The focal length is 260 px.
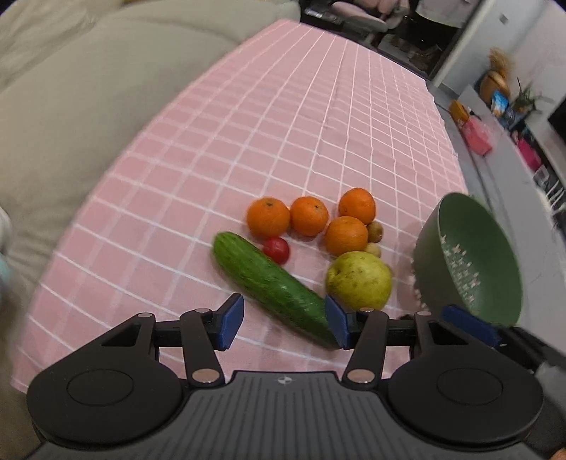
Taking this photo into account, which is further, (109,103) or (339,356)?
(109,103)

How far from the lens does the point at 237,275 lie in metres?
0.234

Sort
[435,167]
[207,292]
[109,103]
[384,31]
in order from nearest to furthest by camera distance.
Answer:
[207,292], [109,103], [435,167], [384,31]

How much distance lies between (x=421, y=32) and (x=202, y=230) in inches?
152.72

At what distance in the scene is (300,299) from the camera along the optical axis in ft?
0.729

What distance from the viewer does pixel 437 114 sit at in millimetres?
637

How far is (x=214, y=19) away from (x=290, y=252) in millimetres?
809

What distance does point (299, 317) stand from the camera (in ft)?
0.733

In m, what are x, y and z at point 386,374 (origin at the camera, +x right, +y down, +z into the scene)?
(0.108, 0.146, 0.238)

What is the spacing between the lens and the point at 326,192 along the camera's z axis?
0.339 metres

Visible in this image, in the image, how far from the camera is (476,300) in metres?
0.312

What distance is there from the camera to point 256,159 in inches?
13.20

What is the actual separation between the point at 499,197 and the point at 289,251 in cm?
186.8

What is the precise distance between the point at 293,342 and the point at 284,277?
0.217 feet

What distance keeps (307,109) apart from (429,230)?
29.8cm

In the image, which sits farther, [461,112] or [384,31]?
[461,112]

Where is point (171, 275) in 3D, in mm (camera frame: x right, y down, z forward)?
(-109, 38, 235)

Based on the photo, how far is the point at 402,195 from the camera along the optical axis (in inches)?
15.06

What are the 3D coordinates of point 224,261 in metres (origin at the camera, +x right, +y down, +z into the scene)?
(-0.056, 0.023, 0.238)

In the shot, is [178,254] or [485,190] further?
[485,190]

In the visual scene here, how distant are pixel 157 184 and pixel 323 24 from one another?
2.656 meters

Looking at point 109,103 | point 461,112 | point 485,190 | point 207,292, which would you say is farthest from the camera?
point 461,112

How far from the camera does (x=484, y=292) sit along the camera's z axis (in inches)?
12.02
